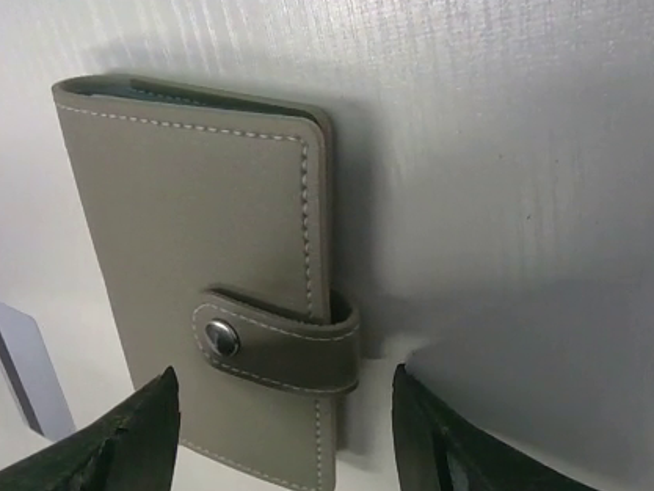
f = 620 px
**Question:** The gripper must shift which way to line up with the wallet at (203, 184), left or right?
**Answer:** left

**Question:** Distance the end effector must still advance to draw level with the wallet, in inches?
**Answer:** 0.9in

